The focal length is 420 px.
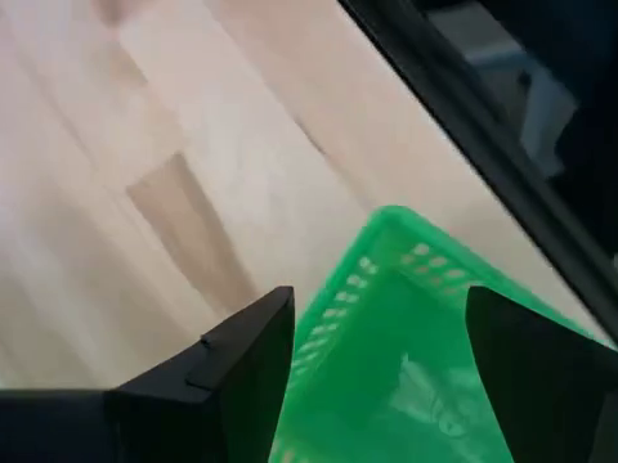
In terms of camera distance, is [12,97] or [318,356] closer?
[318,356]

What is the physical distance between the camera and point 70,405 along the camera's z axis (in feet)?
0.116

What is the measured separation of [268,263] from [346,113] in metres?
0.085

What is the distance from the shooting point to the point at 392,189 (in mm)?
205

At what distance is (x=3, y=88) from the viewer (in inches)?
8.82

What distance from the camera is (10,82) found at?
22.4cm

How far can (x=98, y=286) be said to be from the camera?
21.2cm

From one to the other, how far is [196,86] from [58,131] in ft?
0.236

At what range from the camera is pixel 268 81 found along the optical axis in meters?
0.216

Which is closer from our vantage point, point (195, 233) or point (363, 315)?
point (363, 315)

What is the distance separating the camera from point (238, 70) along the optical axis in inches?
8.53

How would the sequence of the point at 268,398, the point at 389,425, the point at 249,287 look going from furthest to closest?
the point at 249,287
the point at 389,425
the point at 268,398

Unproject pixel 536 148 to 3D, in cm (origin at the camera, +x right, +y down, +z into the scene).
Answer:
(11.5, -4.2, 20.1)

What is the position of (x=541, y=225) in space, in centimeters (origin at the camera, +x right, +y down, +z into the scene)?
(11.5, -0.3, 19.6)

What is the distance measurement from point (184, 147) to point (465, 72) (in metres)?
0.146

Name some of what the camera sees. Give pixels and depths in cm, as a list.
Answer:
- green basket (404, 347): 18.4 cm

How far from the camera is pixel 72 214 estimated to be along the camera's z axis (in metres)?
0.216

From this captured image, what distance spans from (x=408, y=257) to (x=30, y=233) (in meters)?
0.183
